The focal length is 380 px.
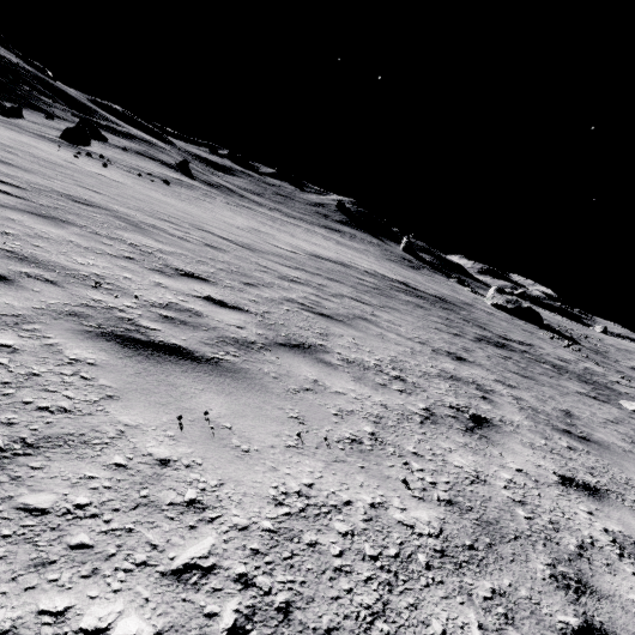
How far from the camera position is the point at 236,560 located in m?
1.36

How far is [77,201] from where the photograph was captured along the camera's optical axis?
24.7ft

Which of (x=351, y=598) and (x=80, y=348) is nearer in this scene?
(x=351, y=598)

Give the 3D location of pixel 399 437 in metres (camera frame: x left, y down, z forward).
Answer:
(-0.63, 0.93, 3.01)

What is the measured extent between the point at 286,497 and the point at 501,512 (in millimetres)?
1559

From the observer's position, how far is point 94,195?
932 centimetres

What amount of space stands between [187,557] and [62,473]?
56 cm

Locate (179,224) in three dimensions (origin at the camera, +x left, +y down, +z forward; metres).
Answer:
(3.88, -2.60, 10.59)

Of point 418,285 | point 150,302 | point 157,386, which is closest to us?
point 157,386

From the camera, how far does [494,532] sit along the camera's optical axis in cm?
223

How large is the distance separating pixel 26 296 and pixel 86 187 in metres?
9.47

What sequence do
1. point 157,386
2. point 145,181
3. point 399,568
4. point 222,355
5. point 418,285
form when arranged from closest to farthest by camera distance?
point 399,568 → point 157,386 → point 222,355 → point 145,181 → point 418,285

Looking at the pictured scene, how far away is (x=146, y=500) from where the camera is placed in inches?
56.7

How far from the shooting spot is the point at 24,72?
164 feet

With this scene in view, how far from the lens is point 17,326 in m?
2.24

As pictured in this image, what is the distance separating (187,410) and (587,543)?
2.71m

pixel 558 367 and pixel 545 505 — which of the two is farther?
pixel 558 367

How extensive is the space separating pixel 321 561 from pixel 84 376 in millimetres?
1518

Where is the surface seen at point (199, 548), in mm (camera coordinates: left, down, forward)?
(410, 799, 1338)

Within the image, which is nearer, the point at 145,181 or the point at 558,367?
the point at 558,367

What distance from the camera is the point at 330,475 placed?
2.11 m

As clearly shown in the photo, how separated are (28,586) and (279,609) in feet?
2.36

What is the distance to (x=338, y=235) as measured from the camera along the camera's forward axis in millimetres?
57759
